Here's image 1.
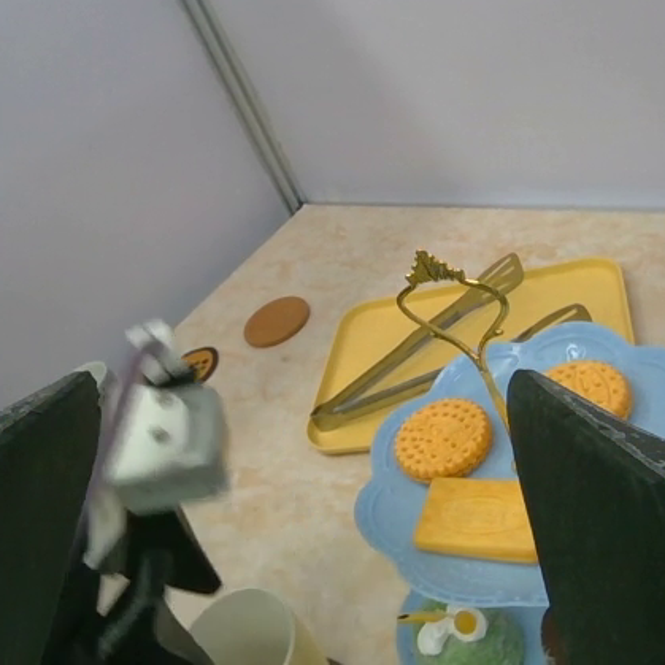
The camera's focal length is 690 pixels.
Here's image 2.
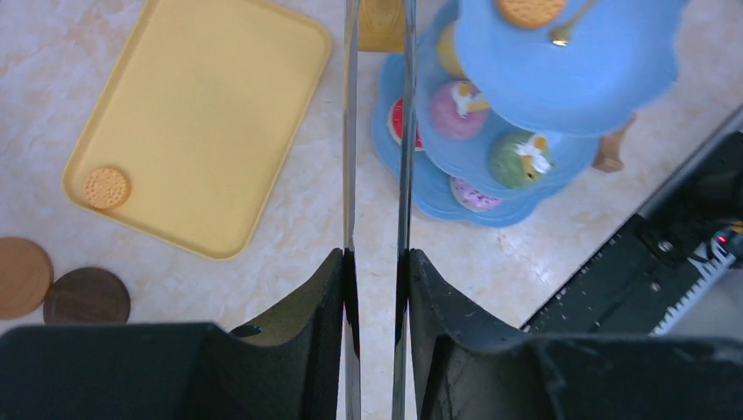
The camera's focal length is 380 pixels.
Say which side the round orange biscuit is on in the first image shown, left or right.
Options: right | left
right
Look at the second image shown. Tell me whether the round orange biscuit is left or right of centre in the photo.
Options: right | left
left
